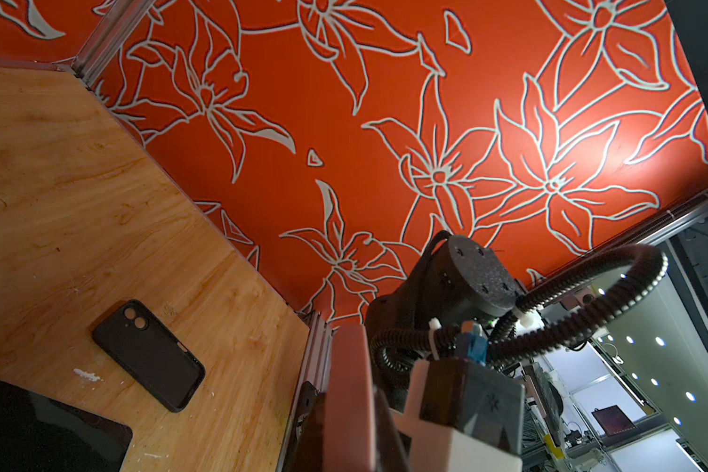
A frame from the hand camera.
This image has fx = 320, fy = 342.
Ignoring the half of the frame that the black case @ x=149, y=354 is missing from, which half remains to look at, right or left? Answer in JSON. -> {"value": "left"}
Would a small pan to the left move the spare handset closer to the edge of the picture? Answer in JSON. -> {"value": "no"}
